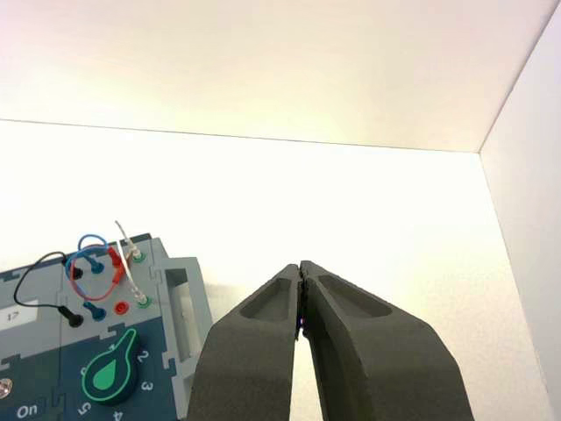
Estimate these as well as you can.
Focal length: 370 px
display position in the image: <13, 317>
